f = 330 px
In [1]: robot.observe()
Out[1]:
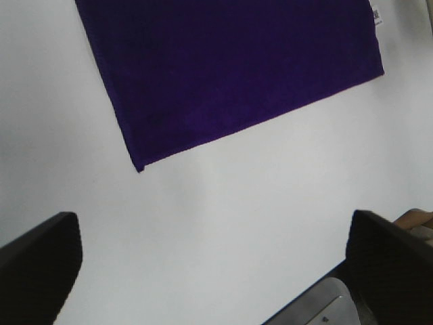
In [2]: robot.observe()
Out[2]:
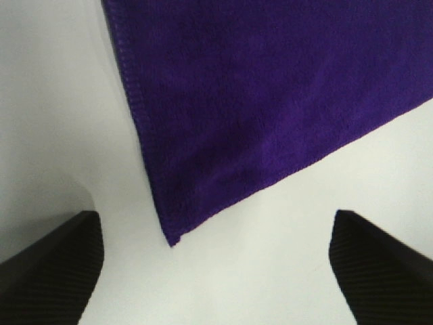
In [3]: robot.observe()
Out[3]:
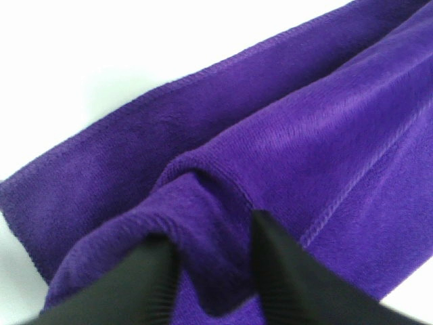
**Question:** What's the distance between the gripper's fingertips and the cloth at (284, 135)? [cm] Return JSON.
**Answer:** {"answer_cm": 5.1}

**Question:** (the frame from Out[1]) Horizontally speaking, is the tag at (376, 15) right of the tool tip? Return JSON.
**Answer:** {"answer": true}

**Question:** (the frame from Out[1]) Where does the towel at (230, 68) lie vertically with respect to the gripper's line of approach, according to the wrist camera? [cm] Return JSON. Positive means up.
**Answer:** {"up_cm": 3.4}

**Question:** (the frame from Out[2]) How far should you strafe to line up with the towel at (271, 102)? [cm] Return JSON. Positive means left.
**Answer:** {"left_cm": -2.8}

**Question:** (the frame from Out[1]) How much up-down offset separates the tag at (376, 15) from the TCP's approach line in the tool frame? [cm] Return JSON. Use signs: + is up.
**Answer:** {"up_cm": 7.7}

